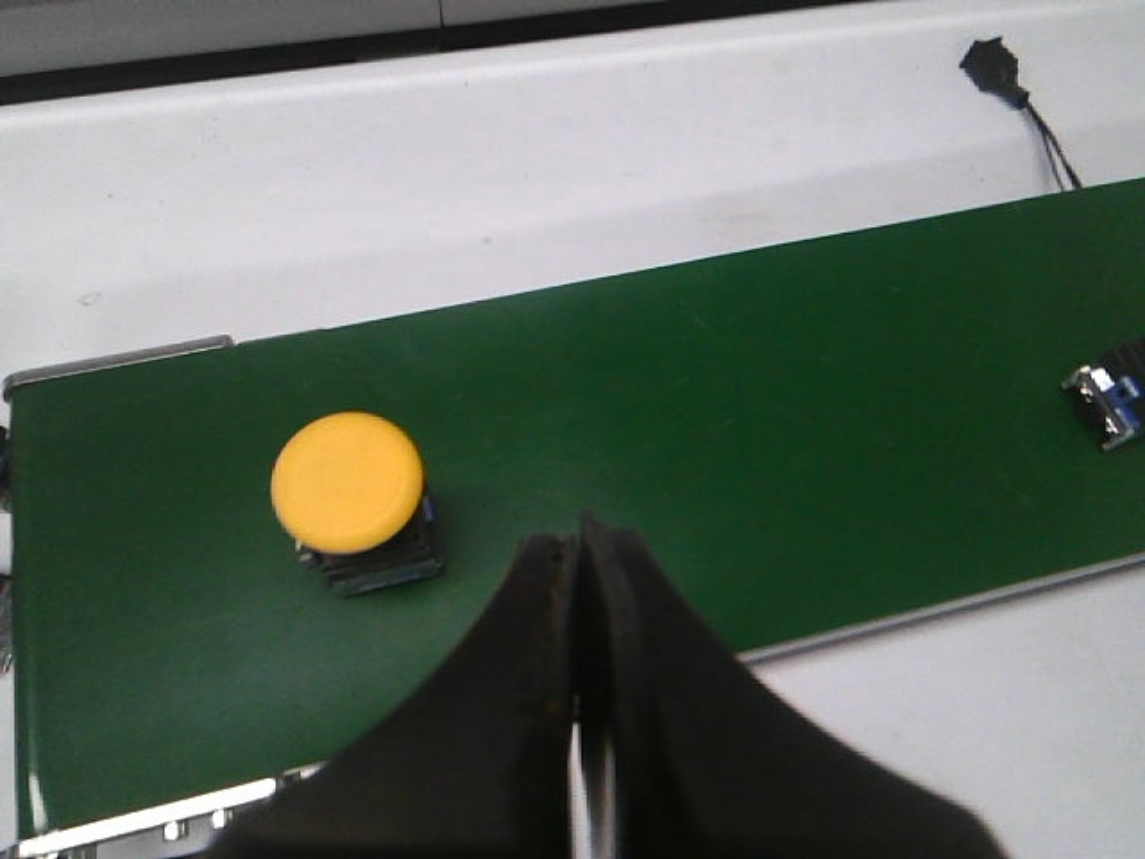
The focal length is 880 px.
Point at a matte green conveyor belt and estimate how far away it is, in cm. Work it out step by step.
Pixel: (832, 428)
Endpoints: (16, 612), (1068, 408)
Size in the image = √((1068 - 16)² + (612 - 408)²) = 1072 px
Actual size ≈ 37.0 cm
Distance from the camera = focal length × actual size / size in the image = 880 × 37.0 / 1072 = 30.4 cm
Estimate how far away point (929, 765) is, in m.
0.342
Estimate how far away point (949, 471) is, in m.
0.318
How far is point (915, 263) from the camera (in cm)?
35.0
